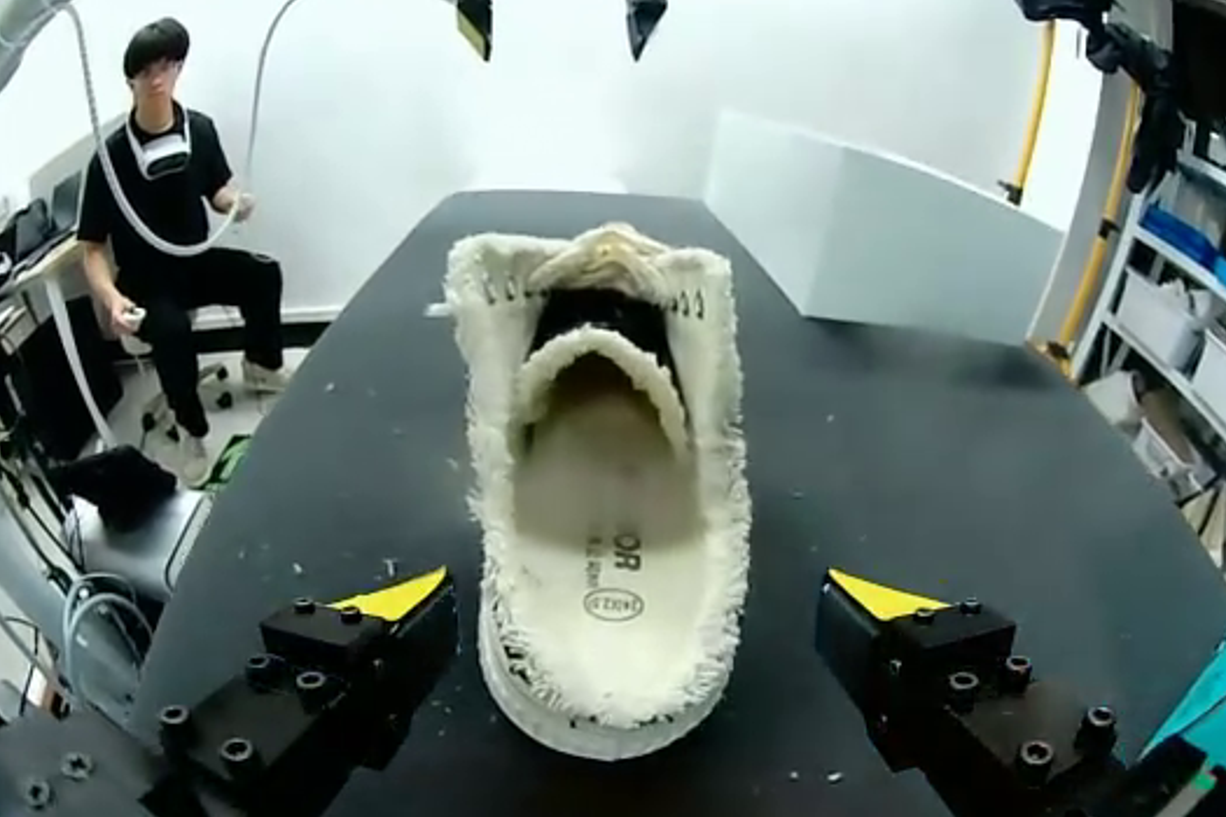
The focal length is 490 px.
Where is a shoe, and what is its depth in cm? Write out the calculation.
Pixel: (596, 339)
Edge pixels: (473, 506), (744, 477)
Span in pixels = √((744 - 473)² + (506 - 477)²) = 273 px
Actual span ≈ 7.5 cm
Distance from the camera = focal length · actual span / span in pixels = 490 · 7.5 / 273 = 13.5 cm
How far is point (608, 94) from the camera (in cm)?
123.7
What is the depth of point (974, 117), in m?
1.194
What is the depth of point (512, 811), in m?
0.099
